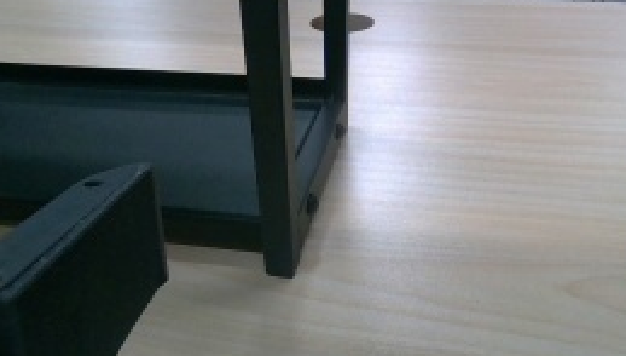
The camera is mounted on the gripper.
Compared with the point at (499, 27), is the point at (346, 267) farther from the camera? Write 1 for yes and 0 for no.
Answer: 0
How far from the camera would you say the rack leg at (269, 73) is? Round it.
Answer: about 10 centimetres
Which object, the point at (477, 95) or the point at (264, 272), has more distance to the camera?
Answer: the point at (477, 95)
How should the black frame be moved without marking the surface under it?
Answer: Grip it firmly by its frame and lift it clear of the surface instead of dragging it.
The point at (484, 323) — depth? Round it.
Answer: about 12 centimetres
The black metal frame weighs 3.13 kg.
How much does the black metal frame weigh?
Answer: 3.13 kg
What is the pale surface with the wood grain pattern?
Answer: It is a table or desk top.
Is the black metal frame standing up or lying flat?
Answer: It is standing upright.
